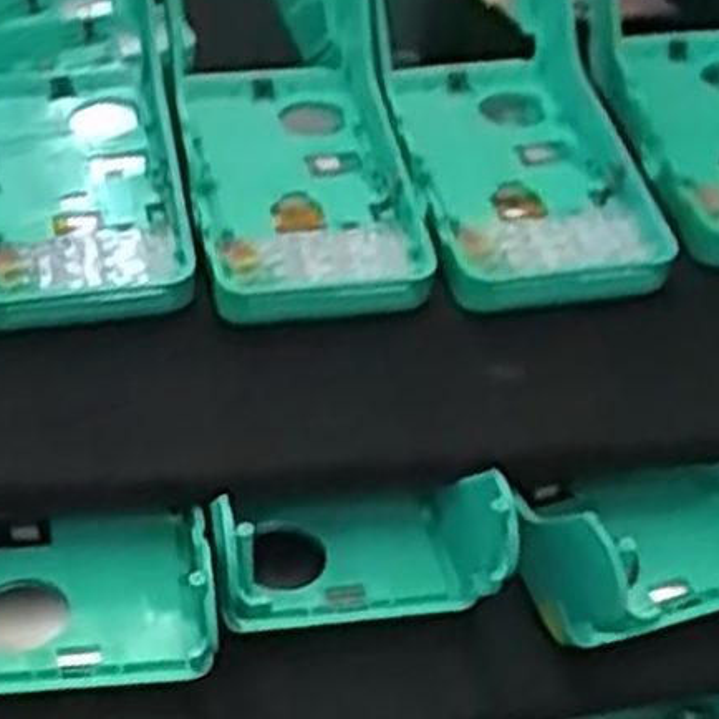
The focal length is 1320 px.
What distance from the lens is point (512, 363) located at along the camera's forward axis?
429 mm

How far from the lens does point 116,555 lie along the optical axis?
396 millimetres

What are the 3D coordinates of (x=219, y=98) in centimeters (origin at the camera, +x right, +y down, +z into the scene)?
(-5.7, -10.5, 54.0)

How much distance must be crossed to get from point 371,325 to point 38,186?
5.69 inches

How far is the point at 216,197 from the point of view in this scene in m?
0.488

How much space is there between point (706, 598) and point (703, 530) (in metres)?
0.028

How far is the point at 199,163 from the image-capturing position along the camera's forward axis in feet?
1.624

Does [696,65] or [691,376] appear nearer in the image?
[691,376]

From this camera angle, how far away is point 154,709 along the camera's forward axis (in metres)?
0.357

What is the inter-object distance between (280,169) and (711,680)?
24.6 cm

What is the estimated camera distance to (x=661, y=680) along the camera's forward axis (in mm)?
381

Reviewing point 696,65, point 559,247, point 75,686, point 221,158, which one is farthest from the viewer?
point 696,65

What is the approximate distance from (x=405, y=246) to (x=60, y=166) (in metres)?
0.144

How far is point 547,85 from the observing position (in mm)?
558

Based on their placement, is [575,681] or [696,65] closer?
[575,681]

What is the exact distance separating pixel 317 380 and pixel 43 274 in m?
0.105

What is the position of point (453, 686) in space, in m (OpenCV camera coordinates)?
(0.027, 0.095, 0.379)

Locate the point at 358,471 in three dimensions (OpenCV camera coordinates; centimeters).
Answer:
(0.0, 3.3, 39.1)

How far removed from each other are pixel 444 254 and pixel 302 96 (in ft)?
0.457

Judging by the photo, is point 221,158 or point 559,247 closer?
point 559,247

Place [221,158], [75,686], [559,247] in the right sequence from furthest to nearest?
[221,158], [559,247], [75,686]

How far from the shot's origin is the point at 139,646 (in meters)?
0.366

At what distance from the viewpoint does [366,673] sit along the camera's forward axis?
37.5 cm
